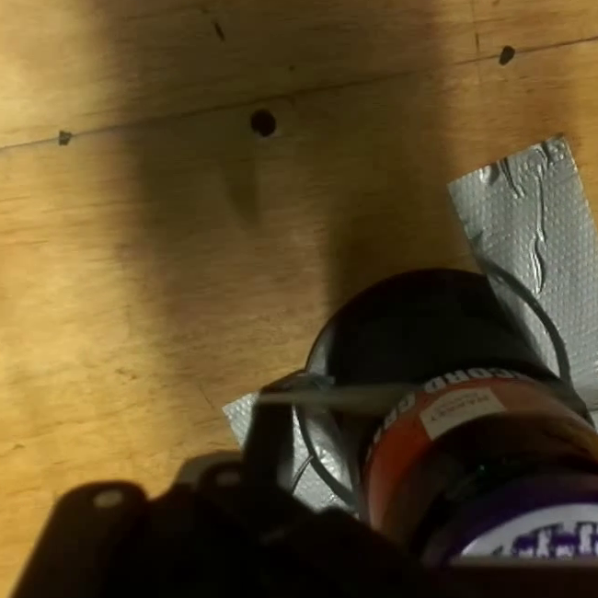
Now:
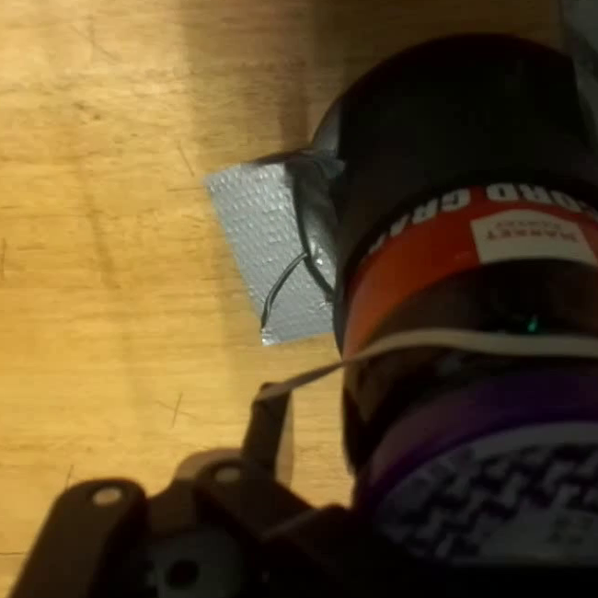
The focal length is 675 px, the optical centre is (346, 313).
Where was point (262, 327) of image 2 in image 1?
hidden
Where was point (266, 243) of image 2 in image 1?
hidden
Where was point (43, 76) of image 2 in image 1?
[91, 354]
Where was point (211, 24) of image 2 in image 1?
[219, 295]
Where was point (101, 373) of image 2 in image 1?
out of view
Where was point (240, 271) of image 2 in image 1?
hidden
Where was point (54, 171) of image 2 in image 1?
[99, 426]
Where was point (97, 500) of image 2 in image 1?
on the gripper
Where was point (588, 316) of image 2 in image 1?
[540, 459]
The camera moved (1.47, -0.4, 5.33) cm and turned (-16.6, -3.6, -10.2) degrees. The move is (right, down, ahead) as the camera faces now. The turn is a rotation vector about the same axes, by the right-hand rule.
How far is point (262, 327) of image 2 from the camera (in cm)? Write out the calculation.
Match in image 1: hidden, so can't triangulate
Depth ≈ 25.2 cm
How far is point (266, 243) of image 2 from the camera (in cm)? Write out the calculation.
Match in image 1: hidden, so can't triangulate
Depth ≈ 23.3 cm
